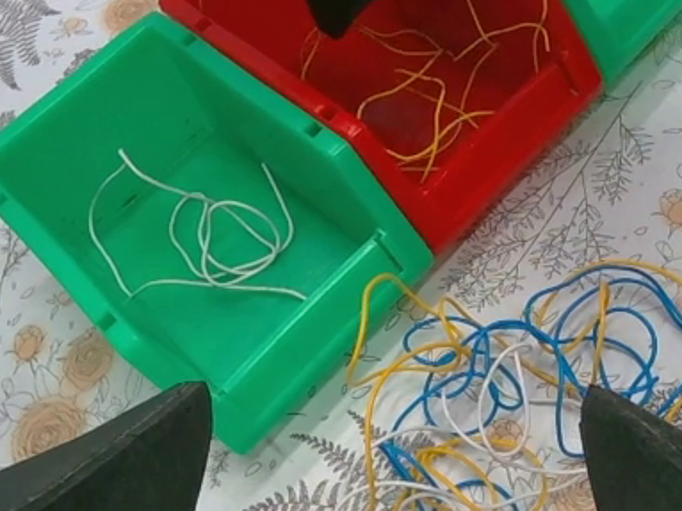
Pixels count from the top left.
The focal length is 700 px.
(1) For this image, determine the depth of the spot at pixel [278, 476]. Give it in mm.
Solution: Around 308 mm
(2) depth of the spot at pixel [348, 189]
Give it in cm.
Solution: Around 29.7 cm
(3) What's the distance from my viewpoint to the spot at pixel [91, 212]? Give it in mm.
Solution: Around 384 mm
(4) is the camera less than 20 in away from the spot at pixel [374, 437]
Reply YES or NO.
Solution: YES
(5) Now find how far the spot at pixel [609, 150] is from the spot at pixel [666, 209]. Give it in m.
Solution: Around 0.043 m
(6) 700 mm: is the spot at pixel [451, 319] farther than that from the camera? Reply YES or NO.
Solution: NO
